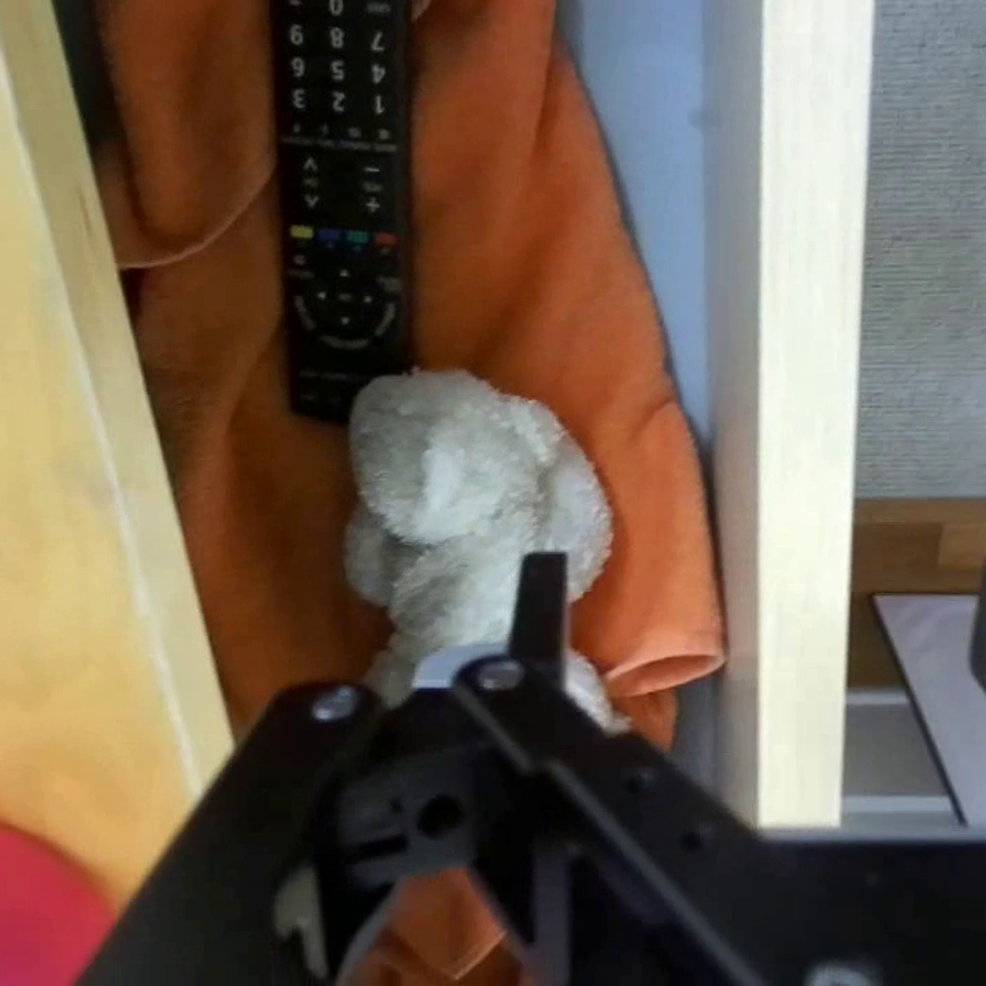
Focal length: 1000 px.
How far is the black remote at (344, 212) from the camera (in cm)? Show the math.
Actual size ≈ 5.0 cm
Opposite edges: (280, 212), (410, 212)
Apparent size = 410 − 280 = 130 px
Distance from the camera = focal length × actual size ÷ apparent size = 1000 × 5.0 ÷ 130 = 38.5 cm
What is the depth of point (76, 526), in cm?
22.2
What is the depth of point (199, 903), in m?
0.084
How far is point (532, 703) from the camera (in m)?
0.115
